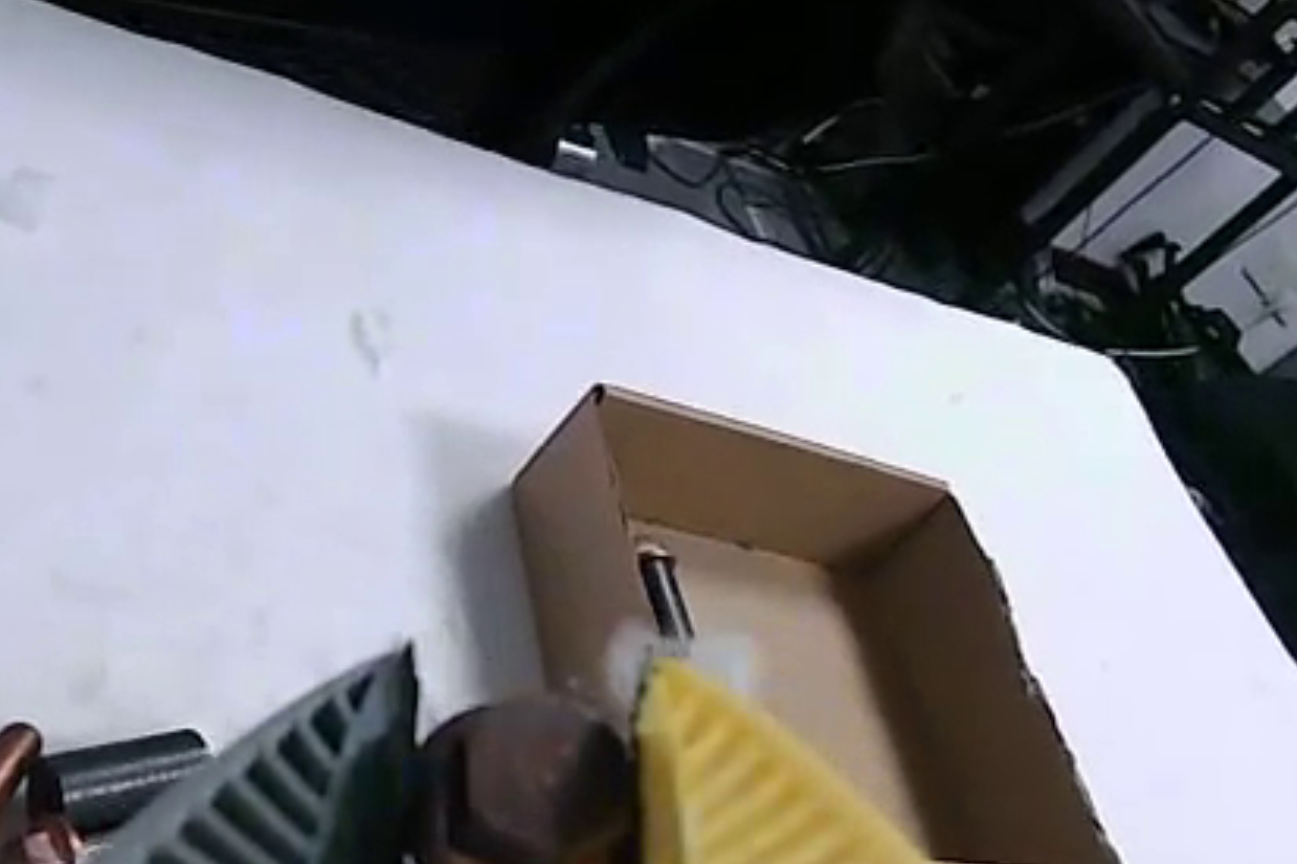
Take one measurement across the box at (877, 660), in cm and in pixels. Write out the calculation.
Actual span ~ 18.9 cm
Edge pixels: (528, 462), (1082, 777)
Span in the image = sqrt((1082 - 528)**2 + (777 - 462)**2) = 637 px
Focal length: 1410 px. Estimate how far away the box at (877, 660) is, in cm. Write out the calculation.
Depth = focal length * actual span / span in the image = 1410 * 18.9 / 637 = 41.8 cm
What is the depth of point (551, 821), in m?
0.113
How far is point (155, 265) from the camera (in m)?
0.412
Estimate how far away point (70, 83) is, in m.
0.443
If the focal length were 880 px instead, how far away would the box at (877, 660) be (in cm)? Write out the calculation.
Depth = focal length * actual span / span in the image = 880 * 18.9 / 637 = 26.1 cm
